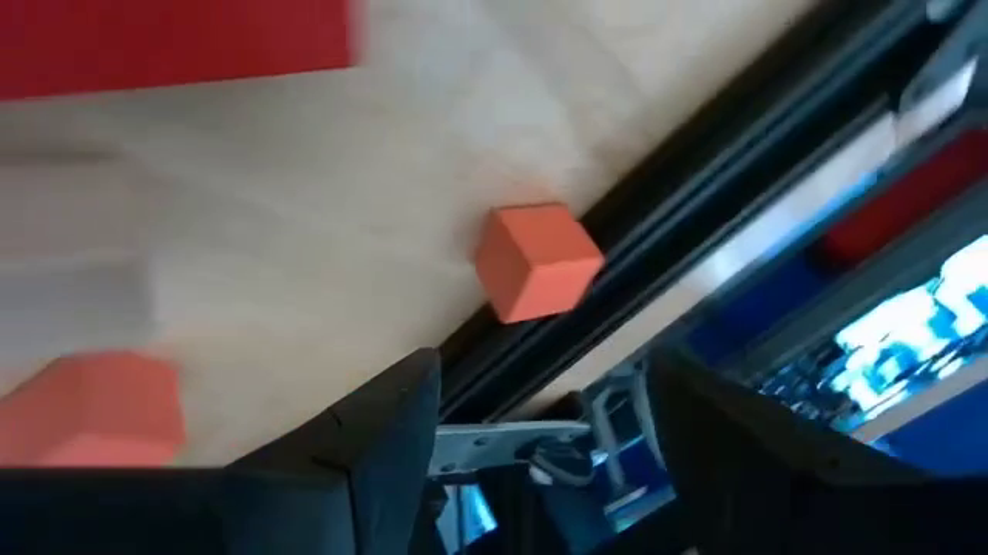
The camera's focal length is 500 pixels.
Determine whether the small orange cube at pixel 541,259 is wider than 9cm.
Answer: no
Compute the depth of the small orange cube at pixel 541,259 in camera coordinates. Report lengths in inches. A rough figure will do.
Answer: 7in.
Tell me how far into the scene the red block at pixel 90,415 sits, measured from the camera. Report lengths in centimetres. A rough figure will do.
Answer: About 13cm from the camera.
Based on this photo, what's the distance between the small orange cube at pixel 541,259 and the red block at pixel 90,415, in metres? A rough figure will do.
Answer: It comes to 0.13m.
